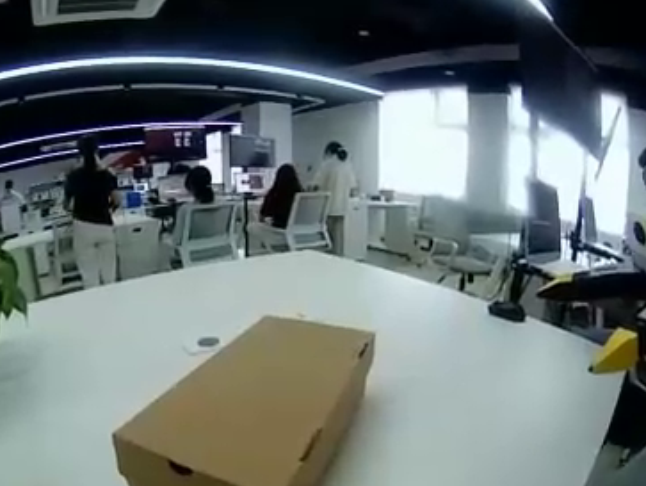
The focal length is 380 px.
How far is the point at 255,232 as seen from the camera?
3.576 metres

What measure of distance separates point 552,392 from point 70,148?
6.884 meters

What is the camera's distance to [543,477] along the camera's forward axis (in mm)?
308

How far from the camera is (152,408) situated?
0.918 ft

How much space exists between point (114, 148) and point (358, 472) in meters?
6.673

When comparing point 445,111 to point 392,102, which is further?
point 392,102

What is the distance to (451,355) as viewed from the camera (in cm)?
60.9

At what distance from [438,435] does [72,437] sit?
1.502 feet

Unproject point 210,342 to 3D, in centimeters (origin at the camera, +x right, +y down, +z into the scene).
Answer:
(-19.9, 17.4, 62.8)

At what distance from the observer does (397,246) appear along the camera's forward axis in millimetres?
5020

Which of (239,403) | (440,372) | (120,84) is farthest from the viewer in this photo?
(120,84)

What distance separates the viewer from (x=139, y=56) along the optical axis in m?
3.443

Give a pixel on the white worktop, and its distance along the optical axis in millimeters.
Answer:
(440, 410), 445 millimeters

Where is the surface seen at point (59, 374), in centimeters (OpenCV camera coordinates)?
(-43.7, 19.5, 48.2)

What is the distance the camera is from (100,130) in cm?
542.7

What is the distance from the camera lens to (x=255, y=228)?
11.715 feet

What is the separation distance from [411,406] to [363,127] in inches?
226.05

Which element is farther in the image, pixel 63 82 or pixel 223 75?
pixel 223 75

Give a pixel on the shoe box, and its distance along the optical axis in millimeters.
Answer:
[248, 429], 263 millimeters
